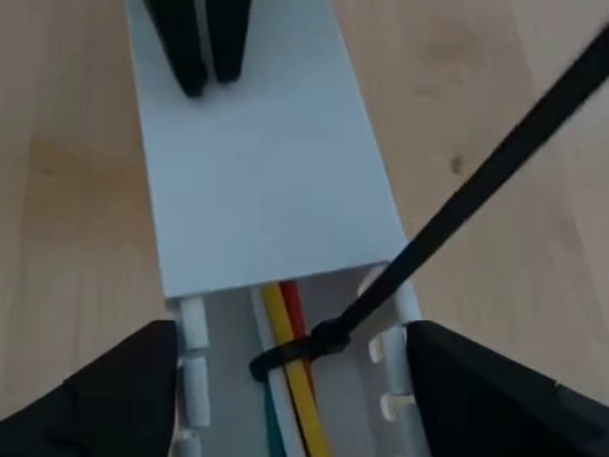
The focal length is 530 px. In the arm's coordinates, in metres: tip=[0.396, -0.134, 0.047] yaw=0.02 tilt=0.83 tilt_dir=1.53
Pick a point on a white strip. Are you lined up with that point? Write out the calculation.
White strip: at (278, 387)
Where the gripper would land if lowered vertically: (277, 362)
Error right in the image ≈ 0.000 m
Error up in the image ≈ -0.005 m
Image right, in the arm's axes = (cos(yaw), sin(yaw)) = (cos(0.02), sin(0.02)) = (1.000, 0.020)
Image up, in the arm's axes = (-sin(yaw), cos(yaw)) = (-0.020, 1.000)
Move = error right * image right + error up * image up = 0.000 * (1.000, 0.020) + (-0.005) * (-0.020, 1.000) = (0.000, -0.005) m
Target = tip + move = (0.396, -0.134) + (0.000, -0.005) = (0.396, -0.139) m
Length of the move = sqrt(0.000^2 + (-0.005)^2) = 0.005 m
Lined up (within 0.02 m)? 0.005 < 0.02, so yes
